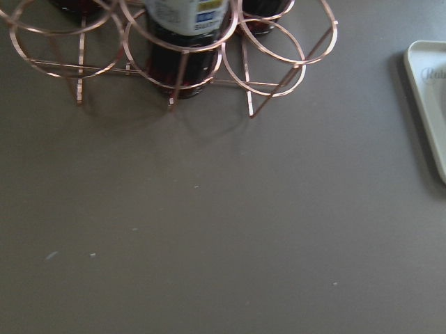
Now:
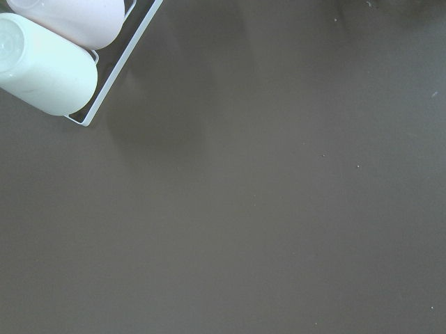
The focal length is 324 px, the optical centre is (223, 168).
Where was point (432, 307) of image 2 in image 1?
out of view
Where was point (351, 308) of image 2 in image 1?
out of view
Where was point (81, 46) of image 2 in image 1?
out of view
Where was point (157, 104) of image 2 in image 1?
out of view
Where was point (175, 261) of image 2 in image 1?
out of view
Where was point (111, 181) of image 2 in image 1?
out of view
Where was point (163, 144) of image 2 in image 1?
out of view
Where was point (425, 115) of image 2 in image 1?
[152, 255]
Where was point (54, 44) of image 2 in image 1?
out of view
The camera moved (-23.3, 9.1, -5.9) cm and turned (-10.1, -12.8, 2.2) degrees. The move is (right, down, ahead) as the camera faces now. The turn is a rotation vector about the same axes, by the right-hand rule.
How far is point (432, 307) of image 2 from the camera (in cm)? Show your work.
Match in image 1: out of view, so can't triangulate
Depth: about 36.5 cm
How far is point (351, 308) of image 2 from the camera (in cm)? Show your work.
Match in image 1: out of view, so can't triangulate
Depth: about 36.9 cm
